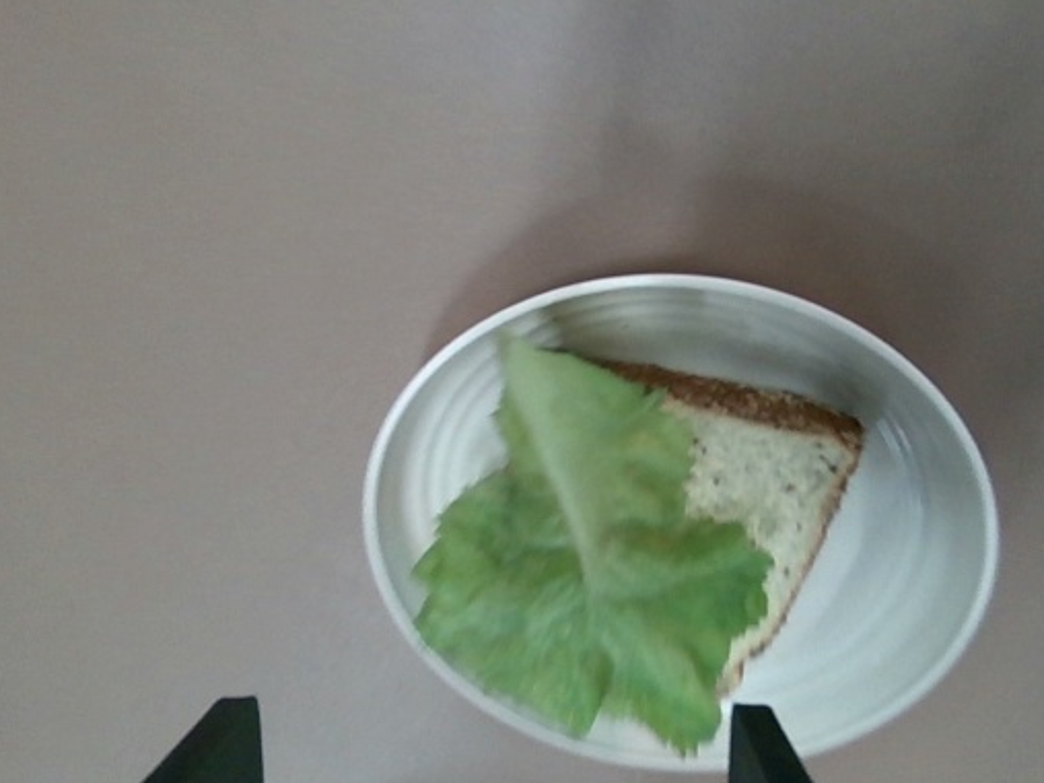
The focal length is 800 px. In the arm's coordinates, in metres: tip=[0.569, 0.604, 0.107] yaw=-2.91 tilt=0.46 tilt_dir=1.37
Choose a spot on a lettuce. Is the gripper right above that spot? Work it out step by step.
Lettuce: at (579, 596)
Where the gripper would land: (575, 483)
Gap right in the picture ≈ 0.002 m
Gap up in the picture ≈ -0.043 m
Picture right, in the arm's axes = (cos(yaw), sin(yaw)) = (cos(-2.91), sin(-2.91)) = (-0.973, -0.230)
Picture up, in the arm's axes = (-sin(yaw), cos(yaw)) = (0.230, -0.973)
Move = gap right · picture right + gap up · picture up = 0.002 · (-0.973, -0.230) + (-0.043) · (0.230, -0.973) = (-0.012, 0.041) m
New position = tip + move = (0.569, 0.604) + (-0.012, 0.041) = (0.557, 0.645) m
Distance to move = √((-0.012)² + 0.041²) = 0.043 m
Lined up (within 0.02 m)? 0.043 ≥ 0.02, so no
